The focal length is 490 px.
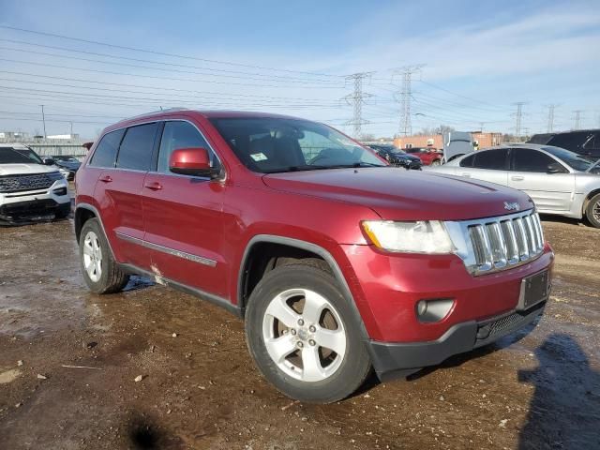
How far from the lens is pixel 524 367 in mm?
3404

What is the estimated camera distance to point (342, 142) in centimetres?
432

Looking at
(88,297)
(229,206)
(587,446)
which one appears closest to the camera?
(587,446)

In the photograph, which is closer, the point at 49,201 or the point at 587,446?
the point at 587,446

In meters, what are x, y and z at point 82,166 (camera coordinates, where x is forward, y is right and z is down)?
(5.33, -2.34, -0.63)

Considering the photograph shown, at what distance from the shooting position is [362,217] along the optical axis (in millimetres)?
2527

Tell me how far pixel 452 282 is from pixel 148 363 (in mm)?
2224

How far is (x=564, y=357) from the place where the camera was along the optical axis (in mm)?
3576

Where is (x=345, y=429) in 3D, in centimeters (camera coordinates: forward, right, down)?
(265, 24, 110)

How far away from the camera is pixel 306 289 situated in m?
2.77

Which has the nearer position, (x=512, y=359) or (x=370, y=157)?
(x=512, y=359)

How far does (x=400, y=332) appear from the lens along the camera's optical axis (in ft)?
8.04

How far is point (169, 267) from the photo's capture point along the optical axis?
12.5 ft

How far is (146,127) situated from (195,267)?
1608 mm

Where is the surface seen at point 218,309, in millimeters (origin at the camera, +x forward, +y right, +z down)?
(4676, -768, 803)

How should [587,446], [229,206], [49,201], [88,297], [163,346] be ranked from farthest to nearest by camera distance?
[49,201]
[88,297]
[163,346]
[229,206]
[587,446]

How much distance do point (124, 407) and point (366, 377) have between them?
1428mm

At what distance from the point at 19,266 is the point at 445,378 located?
5678mm

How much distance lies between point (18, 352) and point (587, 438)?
3798 mm

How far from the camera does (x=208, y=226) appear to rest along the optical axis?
3.37 m

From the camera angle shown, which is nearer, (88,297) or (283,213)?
(283,213)

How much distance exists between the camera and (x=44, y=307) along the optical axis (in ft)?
15.6

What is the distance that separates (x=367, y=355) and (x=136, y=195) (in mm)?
2501
